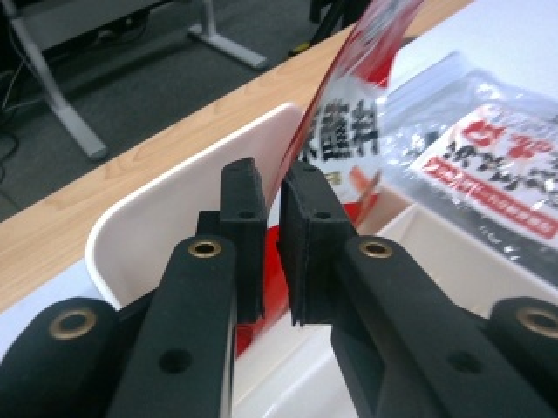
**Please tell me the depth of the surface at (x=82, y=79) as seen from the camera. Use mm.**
1582mm

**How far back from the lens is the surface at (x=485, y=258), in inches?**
7.1in

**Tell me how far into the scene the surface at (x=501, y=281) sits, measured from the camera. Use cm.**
17.9cm

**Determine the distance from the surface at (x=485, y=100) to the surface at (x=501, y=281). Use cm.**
17.8cm

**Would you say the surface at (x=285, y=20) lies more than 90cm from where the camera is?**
yes

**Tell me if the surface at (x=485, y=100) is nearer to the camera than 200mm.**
no

